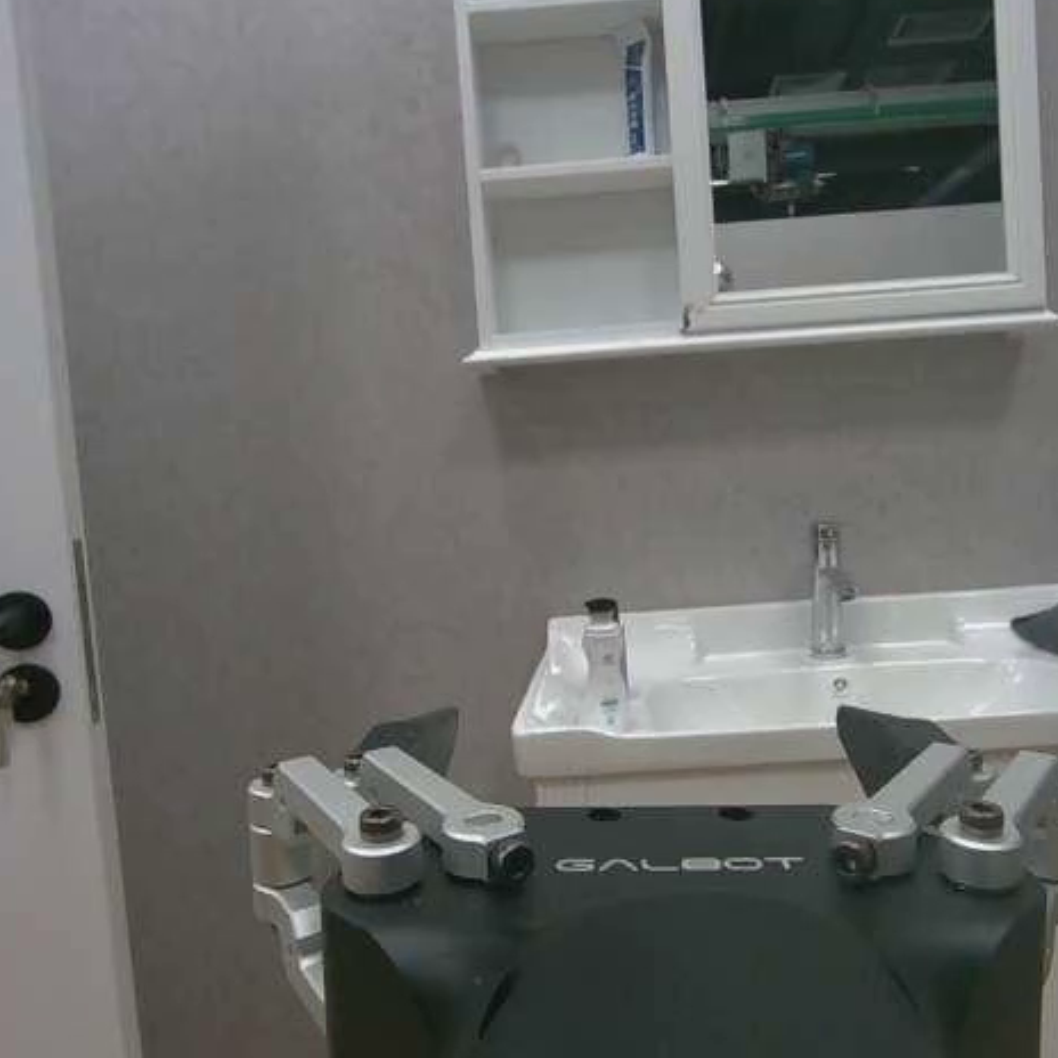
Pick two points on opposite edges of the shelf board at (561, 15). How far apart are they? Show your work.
Actual span ≈ 25.3 cm
Endpoints: (471, 23), (659, 7)
Span in the image = √((659 - 471)² + (23 - 7)²) = 189 px
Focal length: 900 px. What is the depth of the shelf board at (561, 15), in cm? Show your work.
Depth = focal length · actual span / span in the image = 900 · 25.3 / 189 = 120.5 cm
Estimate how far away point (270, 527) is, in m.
1.32
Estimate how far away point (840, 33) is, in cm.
115.4
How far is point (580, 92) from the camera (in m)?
1.24
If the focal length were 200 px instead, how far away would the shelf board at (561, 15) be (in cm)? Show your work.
Depth = focal length · actual span / span in the image = 200 · 25.3 / 189 = 26.8 cm
